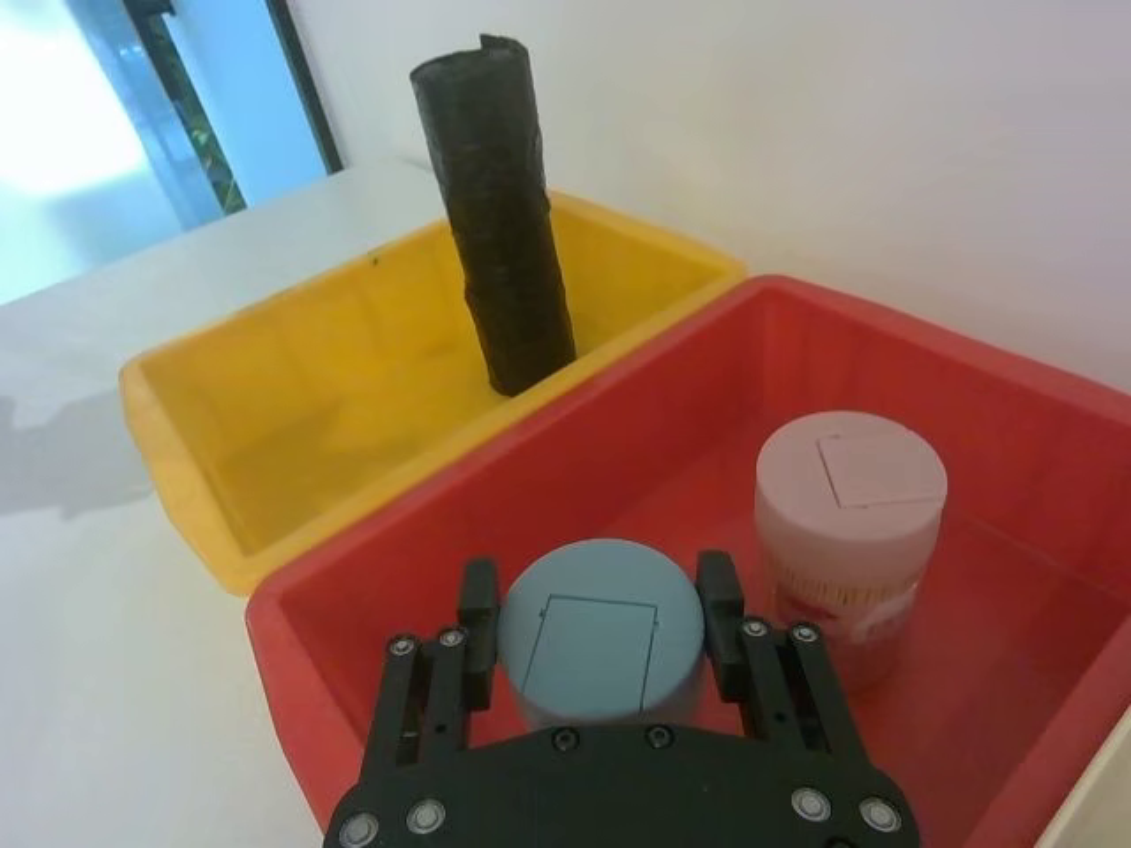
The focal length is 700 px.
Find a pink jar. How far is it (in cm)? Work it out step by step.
Pixel: (850, 529)
Opposite edges: (755, 510), (932, 554)
Span in pixels = sqrt((932 - 755)^2 + (554 - 510)^2) = 182 px
Real span: about 4.6 cm
Distance = focal length * real span / span in pixels = 700 * 4.6 / 182 = 17.7 cm
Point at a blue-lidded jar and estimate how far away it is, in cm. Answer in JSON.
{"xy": [578, 635], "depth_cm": 16.4}
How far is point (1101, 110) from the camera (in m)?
0.237
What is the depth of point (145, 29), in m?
1.079
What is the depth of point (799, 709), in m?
0.137
